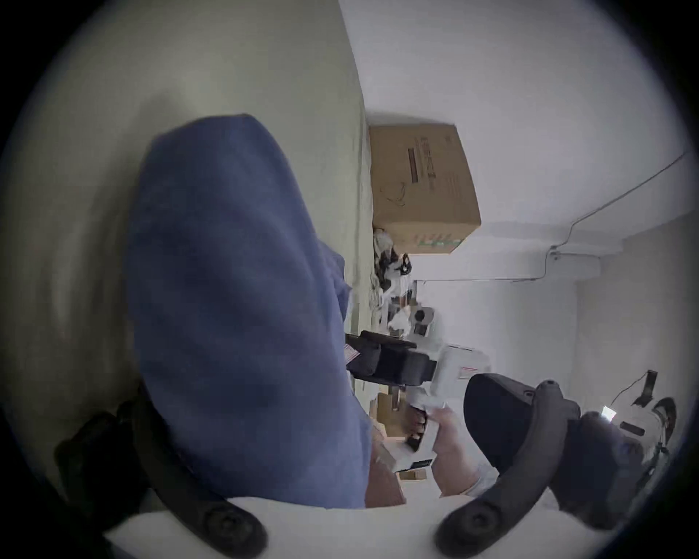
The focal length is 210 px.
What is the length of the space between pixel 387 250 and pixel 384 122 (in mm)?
705

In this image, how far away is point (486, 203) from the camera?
1.626 meters

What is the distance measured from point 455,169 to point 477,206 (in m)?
0.216

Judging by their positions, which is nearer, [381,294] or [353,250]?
[353,250]

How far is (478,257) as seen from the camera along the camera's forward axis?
297.5cm

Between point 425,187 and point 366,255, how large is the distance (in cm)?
51.3

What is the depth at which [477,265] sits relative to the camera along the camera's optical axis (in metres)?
3.014

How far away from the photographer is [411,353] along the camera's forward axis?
19.5 cm

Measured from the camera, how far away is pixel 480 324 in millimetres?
3047

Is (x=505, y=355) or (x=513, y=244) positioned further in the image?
(x=505, y=355)

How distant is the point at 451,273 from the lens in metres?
3.080

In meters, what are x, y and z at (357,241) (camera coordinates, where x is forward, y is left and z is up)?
(0.387, -0.014, 0.074)

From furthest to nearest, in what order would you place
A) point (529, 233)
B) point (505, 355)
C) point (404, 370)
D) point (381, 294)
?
1. point (505, 355)
2. point (529, 233)
3. point (381, 294)
4. point (404, 370)

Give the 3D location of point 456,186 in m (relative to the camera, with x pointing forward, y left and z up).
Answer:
(0.796, -0.482, 0.424)

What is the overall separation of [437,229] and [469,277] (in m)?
2.736

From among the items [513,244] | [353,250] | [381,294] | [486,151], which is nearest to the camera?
[353,250]

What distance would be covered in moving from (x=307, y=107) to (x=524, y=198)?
2.183m

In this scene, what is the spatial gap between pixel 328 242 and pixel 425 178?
0.831 meters

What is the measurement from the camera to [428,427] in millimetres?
227

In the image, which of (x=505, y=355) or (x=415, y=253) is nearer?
(x=415, y=253)

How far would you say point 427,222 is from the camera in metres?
0.803

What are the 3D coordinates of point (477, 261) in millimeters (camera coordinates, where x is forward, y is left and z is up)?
(2995, -2111, 310)

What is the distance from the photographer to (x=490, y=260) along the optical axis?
9.764ft
